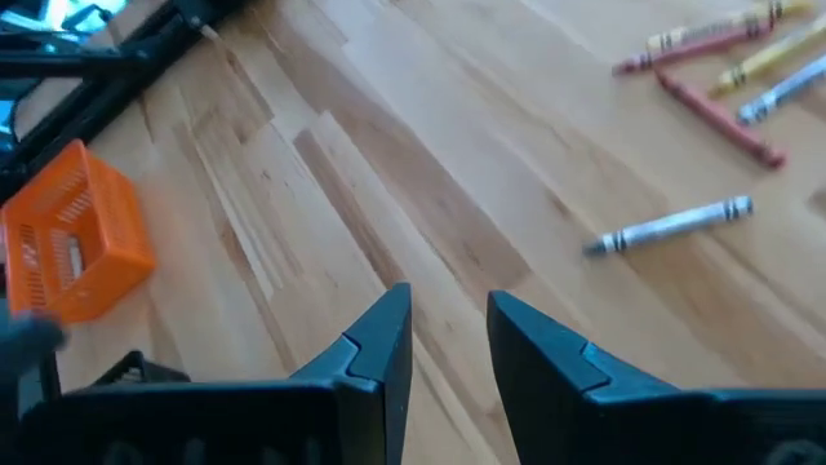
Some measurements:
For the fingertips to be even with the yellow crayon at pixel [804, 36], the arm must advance 0.179 m.
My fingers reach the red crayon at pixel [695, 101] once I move 0.161 m right, 0.042 m up and 0.177 m forward.
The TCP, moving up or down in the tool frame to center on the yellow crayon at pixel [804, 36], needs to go 0.078 m up.
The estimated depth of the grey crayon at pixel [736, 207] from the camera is 0.233 m.
